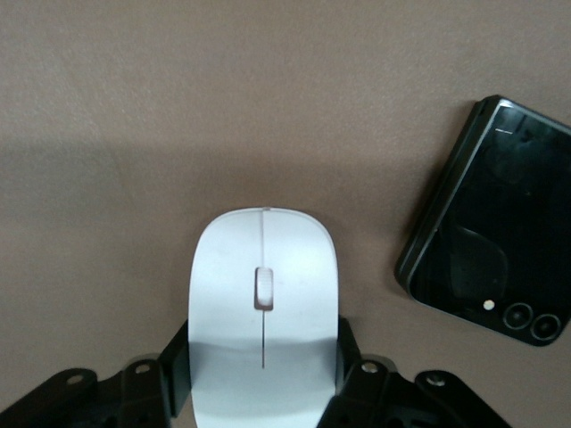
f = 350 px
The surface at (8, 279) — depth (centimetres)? 14.4 centimetres
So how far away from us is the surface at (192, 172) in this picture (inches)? 5.4 inches
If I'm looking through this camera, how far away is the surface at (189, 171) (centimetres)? 13.7 centimetres
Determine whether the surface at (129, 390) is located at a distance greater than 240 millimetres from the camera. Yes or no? no
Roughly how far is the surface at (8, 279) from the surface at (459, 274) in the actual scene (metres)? 0.184 metres
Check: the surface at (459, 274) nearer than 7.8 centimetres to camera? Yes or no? no
